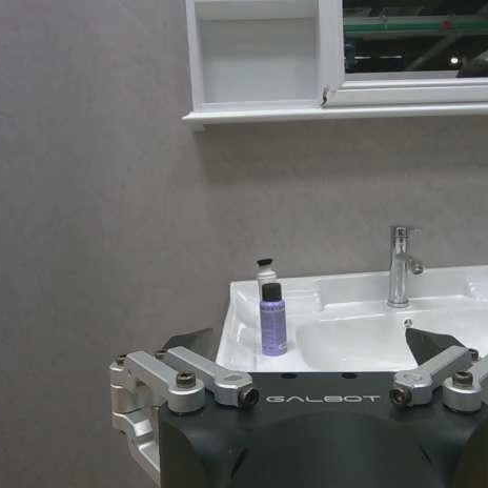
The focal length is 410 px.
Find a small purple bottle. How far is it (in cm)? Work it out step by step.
Position in the image: (271, 308)
Endpoints: (271, 283), (274, 355)
Size in the image = √((274 − 271)² + (355 − 283)²) = 72 px
True size ≈ 12.6 cm
Distance = focal length × true size / size in the image = 410 × 12.6 / 72 = 71.8 cm
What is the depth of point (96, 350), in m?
1.03
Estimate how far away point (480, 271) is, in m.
1.04
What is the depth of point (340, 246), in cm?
103.3
